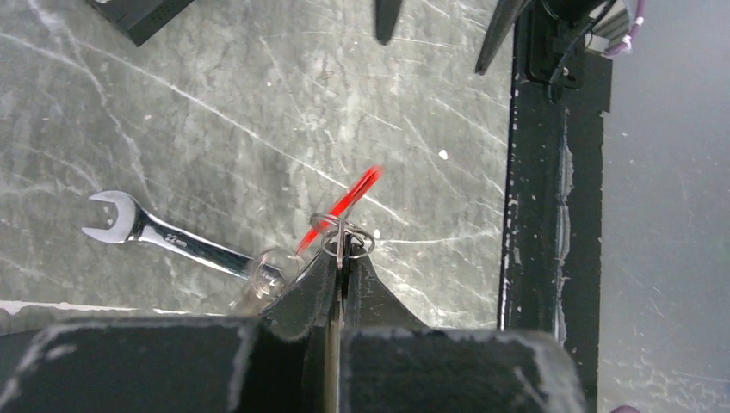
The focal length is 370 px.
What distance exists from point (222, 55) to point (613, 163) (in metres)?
0.431

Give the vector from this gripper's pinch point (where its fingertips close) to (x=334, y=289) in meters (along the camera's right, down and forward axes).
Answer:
(-0.002, 0.004, -0.050)

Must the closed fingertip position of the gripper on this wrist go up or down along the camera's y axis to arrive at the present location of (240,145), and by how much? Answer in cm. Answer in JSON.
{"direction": "up", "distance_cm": 7.4}

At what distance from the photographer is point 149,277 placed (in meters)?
0.306

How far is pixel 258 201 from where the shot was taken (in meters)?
0.332

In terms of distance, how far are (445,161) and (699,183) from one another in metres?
0.336

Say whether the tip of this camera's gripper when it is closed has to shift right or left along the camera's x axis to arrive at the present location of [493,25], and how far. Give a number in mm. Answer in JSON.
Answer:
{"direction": "right", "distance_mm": 58}

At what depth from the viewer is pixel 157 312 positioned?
0.305m

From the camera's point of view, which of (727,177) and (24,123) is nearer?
(24,123)

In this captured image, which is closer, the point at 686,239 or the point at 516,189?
the point at 516,189

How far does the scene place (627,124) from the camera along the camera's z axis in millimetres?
431

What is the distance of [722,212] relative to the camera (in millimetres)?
453

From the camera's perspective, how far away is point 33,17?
0.304 metres

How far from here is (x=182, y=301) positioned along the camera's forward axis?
310 millimetres

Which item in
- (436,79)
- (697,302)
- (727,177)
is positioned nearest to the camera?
(436,79)

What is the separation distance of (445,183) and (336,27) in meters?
0.188

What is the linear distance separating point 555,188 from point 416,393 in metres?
0.425

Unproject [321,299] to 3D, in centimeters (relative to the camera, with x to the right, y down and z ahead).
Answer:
(-1.0, 2.2, 9.1)

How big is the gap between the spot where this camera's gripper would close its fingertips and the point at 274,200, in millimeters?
201

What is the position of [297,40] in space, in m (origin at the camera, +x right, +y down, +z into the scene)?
(-0.064, -0.161, 0.353)

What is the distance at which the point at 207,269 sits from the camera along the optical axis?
0.316m

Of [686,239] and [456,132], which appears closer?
[456,132]

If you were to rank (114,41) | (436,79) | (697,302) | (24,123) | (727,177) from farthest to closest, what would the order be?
(727,177)
(697,302)
(436,79)
(114,41)
(24,123)

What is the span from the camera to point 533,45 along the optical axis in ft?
1.326

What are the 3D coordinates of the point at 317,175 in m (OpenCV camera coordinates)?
(-0.043, -0.031, 0.346)

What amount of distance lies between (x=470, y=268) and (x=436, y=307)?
53 mm

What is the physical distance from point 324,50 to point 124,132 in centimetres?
19.3
